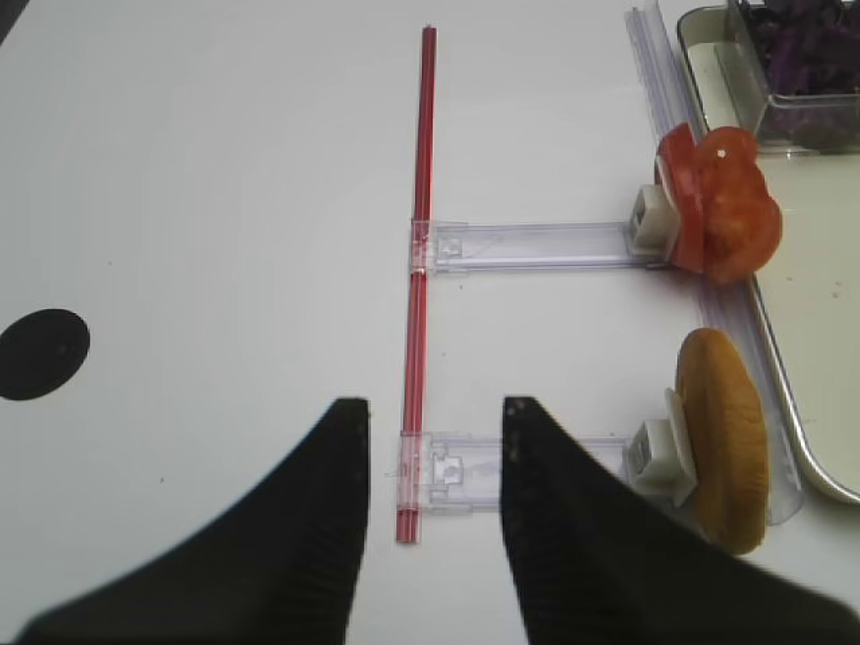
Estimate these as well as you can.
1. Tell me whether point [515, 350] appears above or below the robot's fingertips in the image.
above
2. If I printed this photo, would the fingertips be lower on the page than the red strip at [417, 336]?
yes
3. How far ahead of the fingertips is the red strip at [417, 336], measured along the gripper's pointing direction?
239 millimetres
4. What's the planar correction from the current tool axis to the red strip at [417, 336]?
left 7 millimetres, then down 92 millimetres
